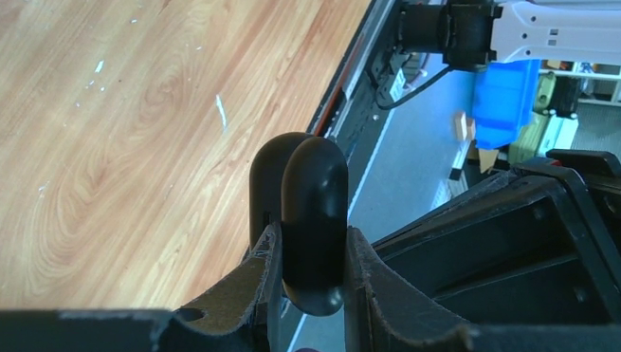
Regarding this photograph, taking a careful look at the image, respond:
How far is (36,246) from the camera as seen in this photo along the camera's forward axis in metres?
0.25

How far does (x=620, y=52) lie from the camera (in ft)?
1.26

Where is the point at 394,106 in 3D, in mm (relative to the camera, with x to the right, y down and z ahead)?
(122, -100, 593)

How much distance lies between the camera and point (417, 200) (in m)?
0.79

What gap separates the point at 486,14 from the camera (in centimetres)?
47.0

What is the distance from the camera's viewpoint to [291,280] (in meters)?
0.14

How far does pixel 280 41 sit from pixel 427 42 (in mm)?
245

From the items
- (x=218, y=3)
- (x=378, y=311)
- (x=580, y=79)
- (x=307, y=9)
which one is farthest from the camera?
(x=580, y=79)

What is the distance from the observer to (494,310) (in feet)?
0.44

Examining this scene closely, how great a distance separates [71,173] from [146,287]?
0.362 ft

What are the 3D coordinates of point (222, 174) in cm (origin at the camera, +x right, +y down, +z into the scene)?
(-7.7, -0.2, 36.0)

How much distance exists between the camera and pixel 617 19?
1.255 feet

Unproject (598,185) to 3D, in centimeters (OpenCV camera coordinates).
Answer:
(8.1, 0.3, 11.3)

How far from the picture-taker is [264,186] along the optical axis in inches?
6.13

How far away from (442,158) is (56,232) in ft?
2.50

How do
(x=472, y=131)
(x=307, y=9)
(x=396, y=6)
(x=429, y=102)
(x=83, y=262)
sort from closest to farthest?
1. (x=83, y=262)
2. (x=307, y=9)
3. (x=396, y=6)
4. (x=429, y=102)
5. (x=472, y=131)

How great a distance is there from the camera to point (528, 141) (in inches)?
151.94

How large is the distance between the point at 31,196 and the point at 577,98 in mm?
4718

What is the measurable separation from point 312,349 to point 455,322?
52.8cm

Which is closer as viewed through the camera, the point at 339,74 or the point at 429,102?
the point at 339,74

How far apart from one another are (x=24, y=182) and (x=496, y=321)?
0.25m

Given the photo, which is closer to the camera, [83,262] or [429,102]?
[83,262]

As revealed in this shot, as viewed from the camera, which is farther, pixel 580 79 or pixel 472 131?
pixel 580 79
